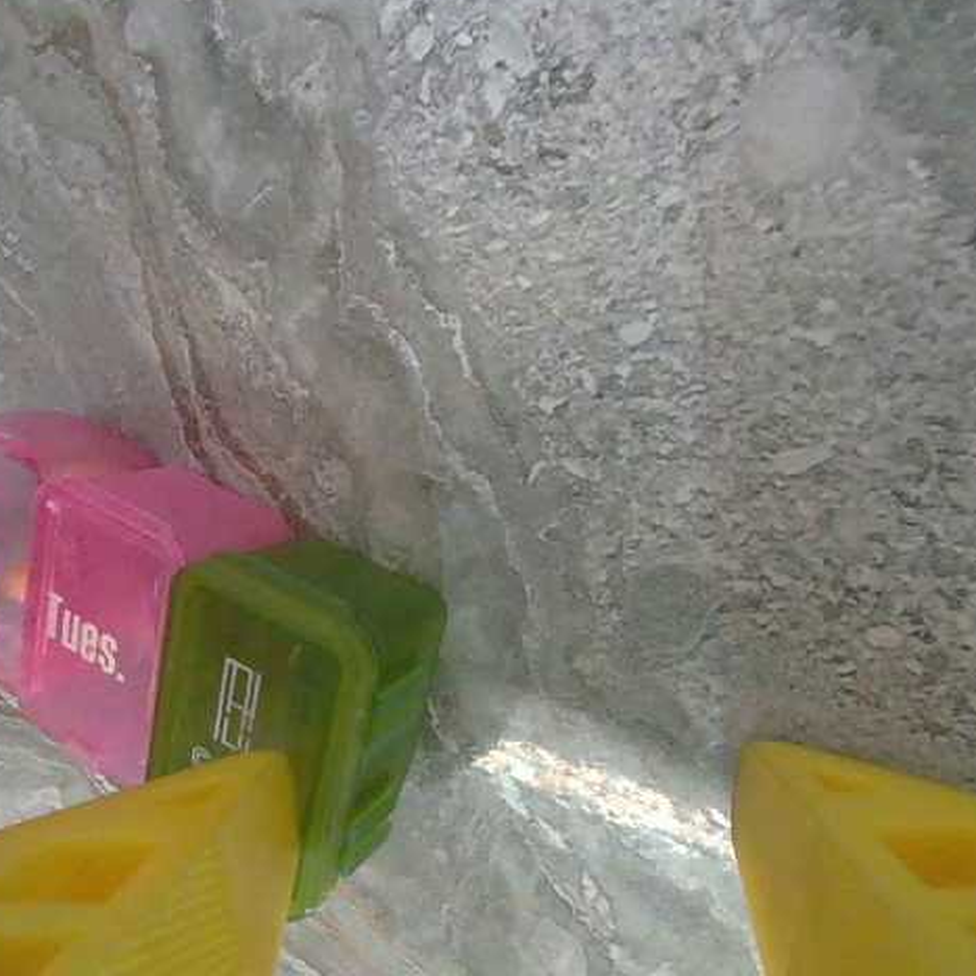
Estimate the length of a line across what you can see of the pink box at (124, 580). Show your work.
Real size ≈ 4.2 cm
Edges: (37, 722), (191, 473)
Apparent size = sqrt((191 - 37)^2 + (722 - 473)^2) = 293 px
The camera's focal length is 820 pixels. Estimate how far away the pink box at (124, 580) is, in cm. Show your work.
Depth = focal length * real size / apparent size = 820 * 4.2 / 293 = 11.8 cm
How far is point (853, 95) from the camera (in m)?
0.080
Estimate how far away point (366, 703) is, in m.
0.094
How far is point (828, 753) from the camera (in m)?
0.086
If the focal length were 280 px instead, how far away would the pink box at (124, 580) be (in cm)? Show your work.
Depth = focal length * real size / apparent size = 280 * 4.2 / 293 = 4.0 cm
